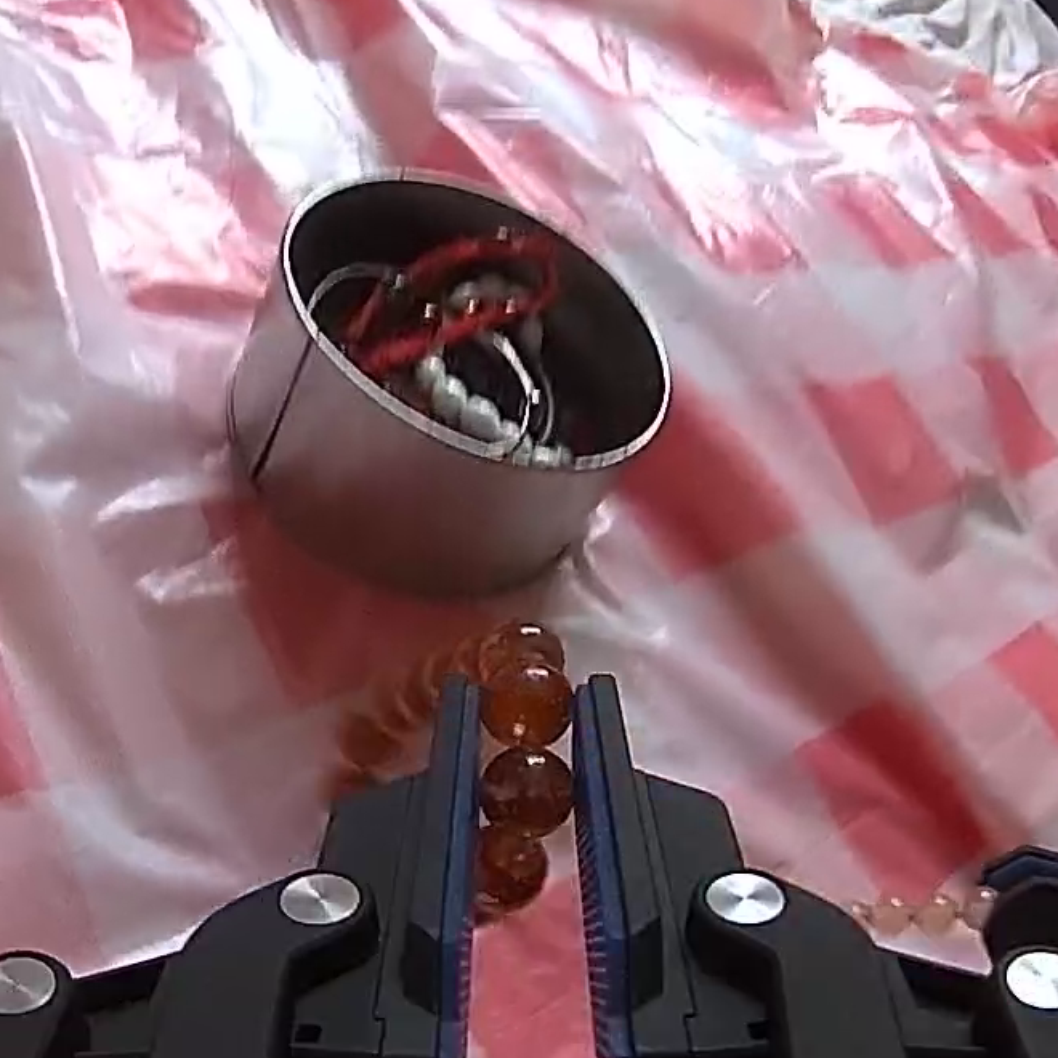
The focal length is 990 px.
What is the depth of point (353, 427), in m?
0.195
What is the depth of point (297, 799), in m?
0.181
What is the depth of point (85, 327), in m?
0.215
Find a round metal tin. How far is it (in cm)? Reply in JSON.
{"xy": [432, 497], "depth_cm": 20.1}
